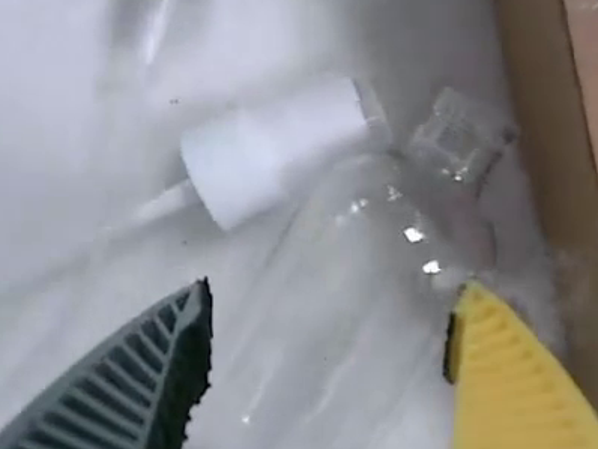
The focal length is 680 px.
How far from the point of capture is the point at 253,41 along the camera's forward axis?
0.158 metres

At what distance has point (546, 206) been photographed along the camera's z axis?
155mm

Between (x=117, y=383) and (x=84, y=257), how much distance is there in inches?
3.09

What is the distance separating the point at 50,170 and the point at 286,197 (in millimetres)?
60

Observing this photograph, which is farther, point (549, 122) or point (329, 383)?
point (329, 383)

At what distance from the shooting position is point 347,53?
157 millimetres

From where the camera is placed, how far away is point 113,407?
0.316 ft

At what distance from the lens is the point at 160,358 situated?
107mm

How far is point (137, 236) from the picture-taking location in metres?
0.171

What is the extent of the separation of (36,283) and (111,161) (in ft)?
0.128

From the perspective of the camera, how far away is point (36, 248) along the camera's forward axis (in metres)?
0.173

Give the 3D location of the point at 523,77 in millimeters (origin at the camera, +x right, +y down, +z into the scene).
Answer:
(46, -31, 143)

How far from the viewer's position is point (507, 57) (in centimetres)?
15.3

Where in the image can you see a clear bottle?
(359,266)

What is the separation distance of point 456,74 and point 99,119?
3.37 inches

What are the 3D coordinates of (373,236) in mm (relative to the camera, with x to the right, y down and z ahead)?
(18, 3, 168)
